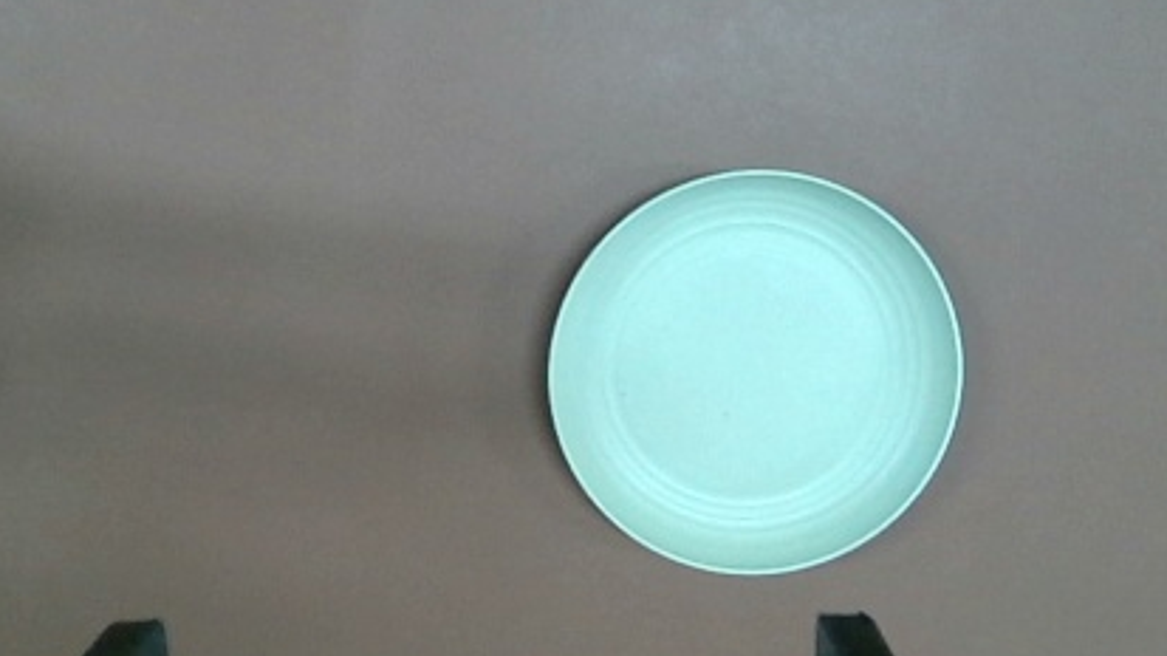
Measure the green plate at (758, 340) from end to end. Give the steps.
True span ~ 22.4 cm
Endpoints: (611, 518), (902, 226)
Span in pixels = sqrt((902 - 611)**2 + (518 - 226)**2) = 412 px
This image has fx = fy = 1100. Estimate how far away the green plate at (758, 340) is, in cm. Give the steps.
Depth = focal length * true span / span in pixels = 1100 * 22.4 / 412 = 59.8 cm
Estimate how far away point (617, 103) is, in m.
0.600
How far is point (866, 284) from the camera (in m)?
0.602
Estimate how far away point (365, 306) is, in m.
0.615
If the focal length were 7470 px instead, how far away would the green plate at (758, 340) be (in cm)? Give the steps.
Depth = focal length * true span / span in pixels = 7470 * 22.4 / 412 = 406.1 cm
